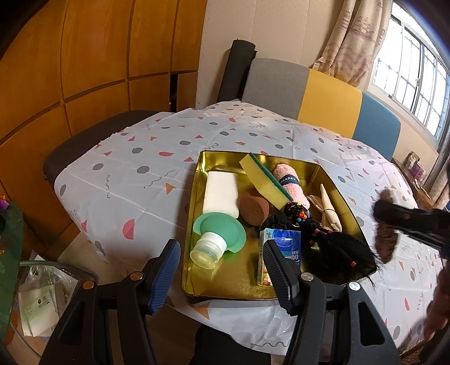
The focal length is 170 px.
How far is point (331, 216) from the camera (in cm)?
25.2
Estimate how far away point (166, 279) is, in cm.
8.7
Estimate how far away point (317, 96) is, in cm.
79.4
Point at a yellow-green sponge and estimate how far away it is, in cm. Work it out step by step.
Pixel: (261, 178)
Endpoints: (256, 189), (273, 175)
Size in the image = sqrt((273 - 256)**2 + (189 - 175)**2) = 22 px
Physical size ~ 3.1 cm
Depth = focal length * physical size / size in the image = 170 * 3.1 / 22 = 24.0 cm
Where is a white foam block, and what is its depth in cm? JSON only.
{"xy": [221, 191], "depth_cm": 29.3}
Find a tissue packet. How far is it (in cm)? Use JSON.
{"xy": [288, 241], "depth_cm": 20.4}
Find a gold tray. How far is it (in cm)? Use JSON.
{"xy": [232, 279], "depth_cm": 20.7}
